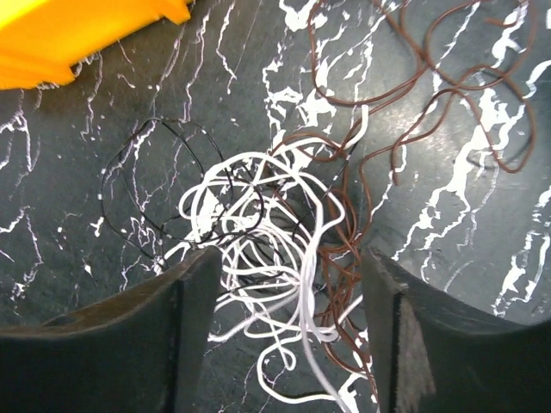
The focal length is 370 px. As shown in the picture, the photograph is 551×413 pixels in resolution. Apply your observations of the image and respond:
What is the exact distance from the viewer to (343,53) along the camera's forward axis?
22.0 centimetres

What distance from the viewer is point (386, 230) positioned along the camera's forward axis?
0.758ft

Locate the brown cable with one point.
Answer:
(440, 93)

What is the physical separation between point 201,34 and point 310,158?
10.3cm

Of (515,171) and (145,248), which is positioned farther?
(145,248)

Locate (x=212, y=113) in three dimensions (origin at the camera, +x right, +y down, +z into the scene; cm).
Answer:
(-4.0, -6.0, 24.4)

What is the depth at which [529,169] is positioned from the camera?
0.679 feet

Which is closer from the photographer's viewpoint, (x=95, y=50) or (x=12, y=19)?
(x=12, y=19)

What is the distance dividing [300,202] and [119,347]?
0.593 ft

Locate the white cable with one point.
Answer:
[269,232]

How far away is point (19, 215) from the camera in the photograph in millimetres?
288

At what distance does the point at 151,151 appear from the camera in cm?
25.7

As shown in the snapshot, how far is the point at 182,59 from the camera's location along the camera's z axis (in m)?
0.243

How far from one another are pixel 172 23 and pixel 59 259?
0.611 ft

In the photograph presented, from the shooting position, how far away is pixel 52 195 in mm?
279

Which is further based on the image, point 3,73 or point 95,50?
point 95,50

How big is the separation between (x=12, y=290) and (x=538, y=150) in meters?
0.380

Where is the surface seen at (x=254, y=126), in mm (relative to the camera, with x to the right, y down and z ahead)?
(-13, -50, 239)

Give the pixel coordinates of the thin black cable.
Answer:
[191,151]

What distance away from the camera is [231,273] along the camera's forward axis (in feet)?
0.847
